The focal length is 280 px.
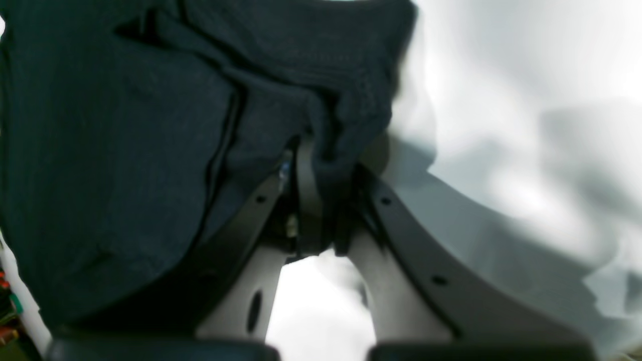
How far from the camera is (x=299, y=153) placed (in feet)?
0.33

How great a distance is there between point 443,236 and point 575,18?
8.8cm

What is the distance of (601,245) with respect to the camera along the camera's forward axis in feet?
0.32

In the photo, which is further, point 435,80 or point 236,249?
point 435,80

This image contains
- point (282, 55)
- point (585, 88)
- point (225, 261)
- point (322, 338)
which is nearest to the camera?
point (225, 261)

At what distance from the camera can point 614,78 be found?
3.30 inches

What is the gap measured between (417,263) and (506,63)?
0.08 meters

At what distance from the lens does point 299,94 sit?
0.399 feet

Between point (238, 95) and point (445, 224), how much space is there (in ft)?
0.38

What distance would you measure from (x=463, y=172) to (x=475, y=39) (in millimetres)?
49

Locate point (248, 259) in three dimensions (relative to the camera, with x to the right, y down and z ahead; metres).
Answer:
(-0.017, 0.018, 0.063)

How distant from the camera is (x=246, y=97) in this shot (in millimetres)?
136

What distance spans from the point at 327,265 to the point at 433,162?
0.08 m

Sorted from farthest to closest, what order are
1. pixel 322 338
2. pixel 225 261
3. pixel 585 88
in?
pixel 322 338 → pixel 585 88 → pixel 225 261

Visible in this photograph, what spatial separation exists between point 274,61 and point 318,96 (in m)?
0.03

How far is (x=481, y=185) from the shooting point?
0.358 ft

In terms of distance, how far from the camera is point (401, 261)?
6.2cm

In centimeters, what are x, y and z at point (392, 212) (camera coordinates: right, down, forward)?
(2.0, 0.9, 7.9)

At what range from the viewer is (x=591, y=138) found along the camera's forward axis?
90mm

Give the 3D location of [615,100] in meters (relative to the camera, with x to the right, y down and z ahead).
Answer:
(0.093, -0.026, 0.085)

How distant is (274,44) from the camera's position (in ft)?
0.41

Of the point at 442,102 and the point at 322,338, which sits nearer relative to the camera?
the point at 442,102

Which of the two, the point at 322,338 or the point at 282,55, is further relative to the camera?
the point at 322,338
